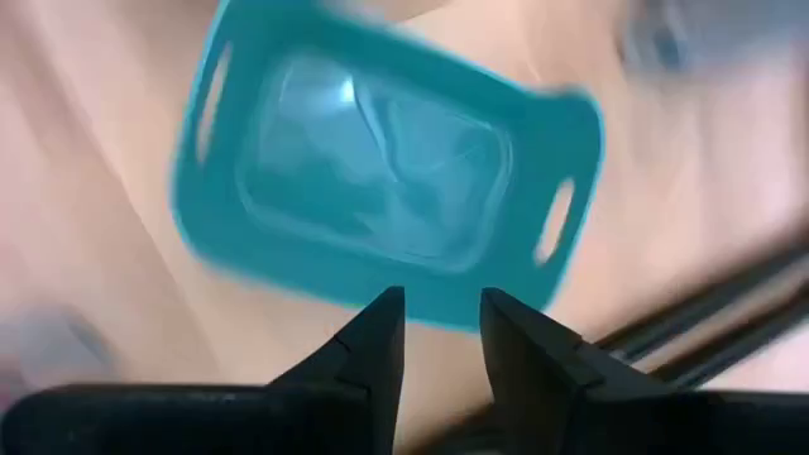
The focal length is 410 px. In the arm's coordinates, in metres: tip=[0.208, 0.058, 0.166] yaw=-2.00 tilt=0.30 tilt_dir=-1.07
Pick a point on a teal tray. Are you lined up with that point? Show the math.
Teal tray: pixel (374, 163)
Going straight down, the gripper lands at: (376, 226)
Error right in the image ≈ -0.001 m
Error up in the image ≈ 0.043 m
Image right, in the arm's axes = (cos(yaw), sin(yaw)) = (cos(-2.00), sin(-2.00)) = (-0.416, -0.909)
Image up, in the arm's axes = (-sin(yaw), cos(yaw)) = (0.909, -0.416)
Move = error right · image right + error up · image up = -0.001 · (-0.416, -0.909) + 0.043 · (0.909, -0.416) = (0.040, -0.017) m
Target = tip + move = (0.208, 0.058) + (0.040, -0.017) = (0.248, 0.041) m
Length of the move = √(0.040² + (-0.017)²) = 0.043 m
Lined up (within 0.02 m)? 0.043 ≥ 0.02, so no
